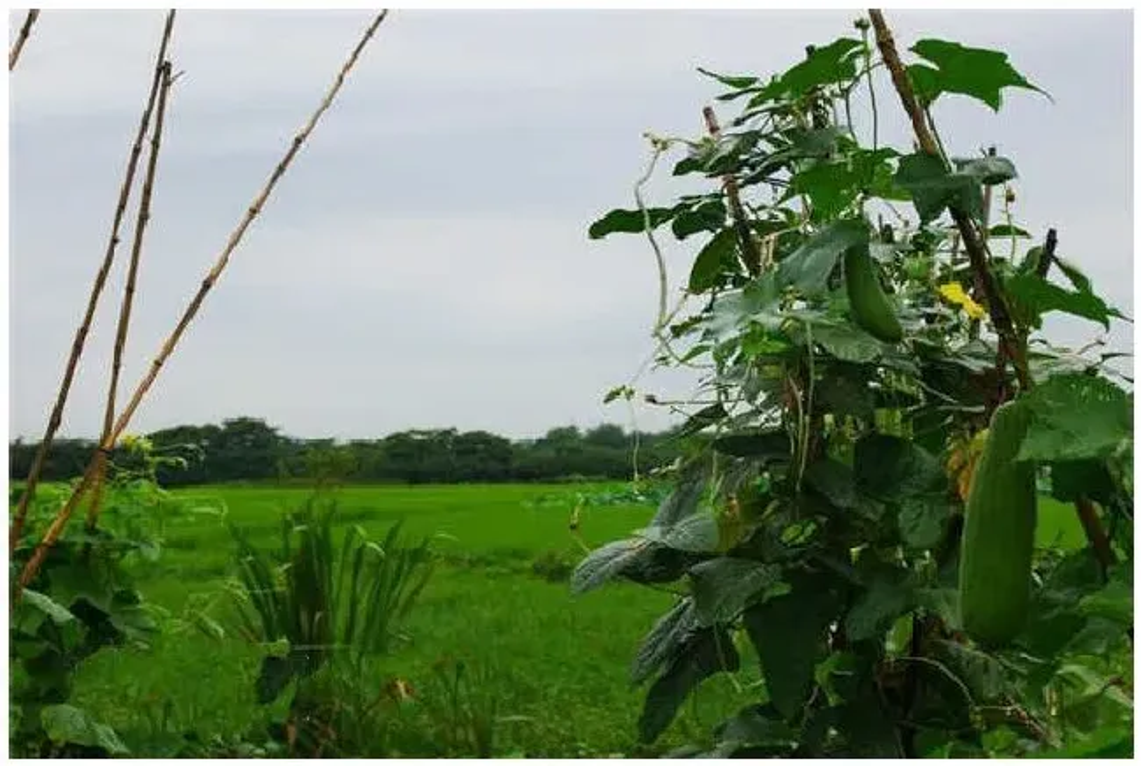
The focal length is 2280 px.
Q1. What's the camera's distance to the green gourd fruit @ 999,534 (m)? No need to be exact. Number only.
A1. 3.1

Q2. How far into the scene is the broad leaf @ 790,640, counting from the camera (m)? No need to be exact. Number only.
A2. 3.7

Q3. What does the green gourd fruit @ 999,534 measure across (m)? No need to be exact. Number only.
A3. 0.1

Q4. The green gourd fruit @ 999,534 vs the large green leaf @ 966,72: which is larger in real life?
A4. green gourd fruit

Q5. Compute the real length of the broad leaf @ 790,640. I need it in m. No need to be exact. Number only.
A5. 0.2

